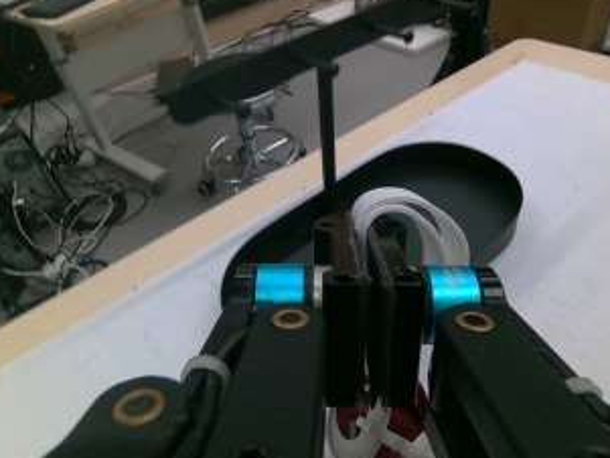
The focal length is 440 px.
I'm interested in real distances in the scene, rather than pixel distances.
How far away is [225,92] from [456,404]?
0.790 ft

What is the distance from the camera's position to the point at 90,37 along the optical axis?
5.544 feet

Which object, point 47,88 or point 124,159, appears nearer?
point 124,159

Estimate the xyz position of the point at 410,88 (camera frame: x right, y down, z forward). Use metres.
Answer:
(0.482, -0.643, 1.998)

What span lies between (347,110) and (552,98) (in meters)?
1.454

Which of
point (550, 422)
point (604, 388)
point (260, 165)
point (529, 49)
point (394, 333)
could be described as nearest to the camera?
point (550, 422)

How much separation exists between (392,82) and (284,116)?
1.781 ft

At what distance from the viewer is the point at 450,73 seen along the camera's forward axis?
147.2cm

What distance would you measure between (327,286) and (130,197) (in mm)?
1729

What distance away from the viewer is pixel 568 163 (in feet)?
1.468

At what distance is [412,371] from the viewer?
0.083m

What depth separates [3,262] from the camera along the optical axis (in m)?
1.352

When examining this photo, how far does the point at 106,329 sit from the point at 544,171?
44.5 cm

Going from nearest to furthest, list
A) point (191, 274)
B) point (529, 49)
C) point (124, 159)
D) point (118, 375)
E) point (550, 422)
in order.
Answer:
1. point (550, 422)
2. point (118, 375)
3. point (191, 274)
4. point (529, 49)
5. point (124, 159)

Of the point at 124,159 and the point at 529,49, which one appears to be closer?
the point at 529,49

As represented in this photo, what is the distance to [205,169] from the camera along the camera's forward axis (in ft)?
5.158

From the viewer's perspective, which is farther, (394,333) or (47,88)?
(47,88)

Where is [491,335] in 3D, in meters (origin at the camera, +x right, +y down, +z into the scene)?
(0.029, 0.016, 0.067)

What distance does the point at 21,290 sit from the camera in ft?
4.493

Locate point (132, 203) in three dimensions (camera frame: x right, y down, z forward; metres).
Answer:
(-0.639, -0.094, 1.645)

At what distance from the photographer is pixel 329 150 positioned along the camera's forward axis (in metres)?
0.375

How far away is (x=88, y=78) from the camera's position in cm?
167.8

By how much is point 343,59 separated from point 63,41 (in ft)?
4.278
